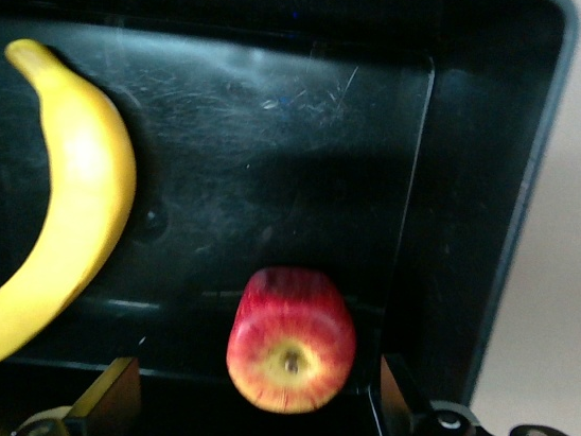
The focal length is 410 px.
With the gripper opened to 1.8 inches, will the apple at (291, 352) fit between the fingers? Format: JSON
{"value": false}
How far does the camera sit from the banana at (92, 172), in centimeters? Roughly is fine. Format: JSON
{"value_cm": 20}
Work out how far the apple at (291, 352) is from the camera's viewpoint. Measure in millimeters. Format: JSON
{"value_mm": 196}
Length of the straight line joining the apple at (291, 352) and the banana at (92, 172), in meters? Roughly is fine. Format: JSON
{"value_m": 0.13}
